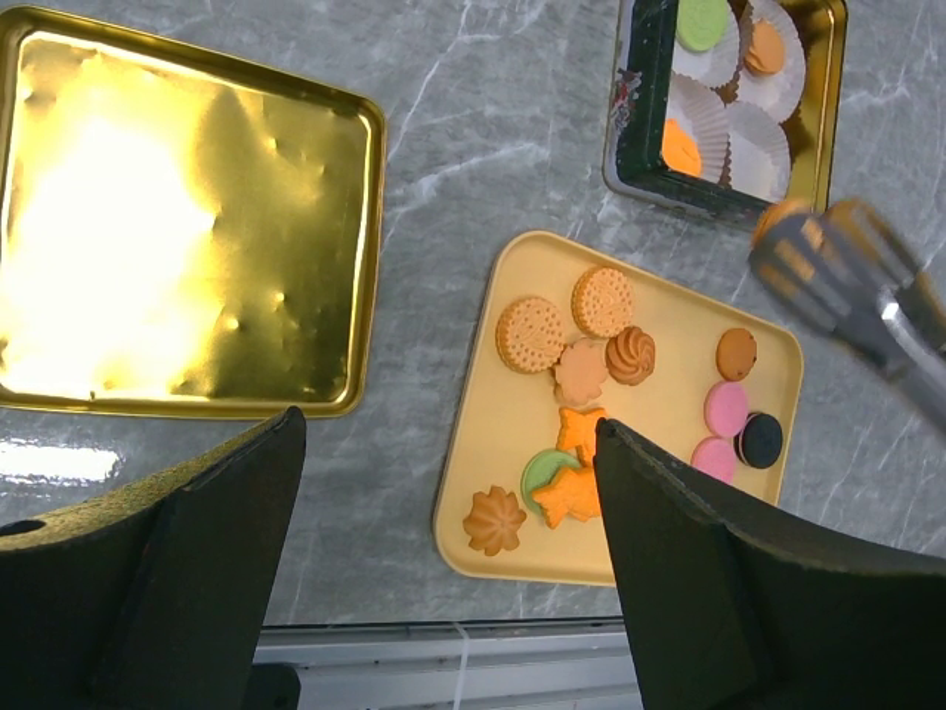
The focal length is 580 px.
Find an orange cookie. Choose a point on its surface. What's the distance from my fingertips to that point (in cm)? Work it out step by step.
Where the fingertips would meet: pixel (447, 427), depth ≈ 14.9 cm
Orange cookie: pixel (529, 332), depth ≈ 36.5 cm
Ahead = object depth − fingertip depth = 36.5 − 14.9 = 21.6 cm
Right of the fingertips ≈ 4.3 cm
Down from the fingertips ≈ -3.4 cm
Straight-line distance = √(ahead² + right² + down²) = √(21.6² + 4.3² + (-3.4)²) = 22.3 cm
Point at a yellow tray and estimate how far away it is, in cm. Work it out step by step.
Location: (192, 191)
Opposite edges: (175, 415), (194, 47)
Span in the image = √((194 − 175)² + (415 − 47)²) = 368 px
Real span ≈ 18.1 cm
Distance = focal length × real span / span in the image = 580 × 18.1 / 368 = 28.5 cm
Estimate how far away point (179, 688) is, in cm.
8.8
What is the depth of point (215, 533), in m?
0.098
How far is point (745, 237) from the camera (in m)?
0.469
